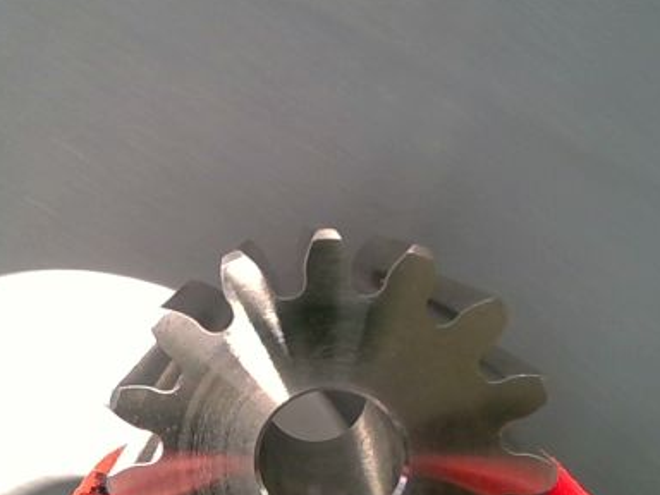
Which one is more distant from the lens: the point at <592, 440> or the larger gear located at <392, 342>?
the point at <592, 440>

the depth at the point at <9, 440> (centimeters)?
13.7 centimeters

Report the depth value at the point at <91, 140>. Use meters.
0.146 meters

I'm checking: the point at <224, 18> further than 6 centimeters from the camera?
yes

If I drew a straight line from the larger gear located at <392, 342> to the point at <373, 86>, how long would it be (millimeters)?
97 millimeters

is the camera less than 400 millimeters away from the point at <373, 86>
yes

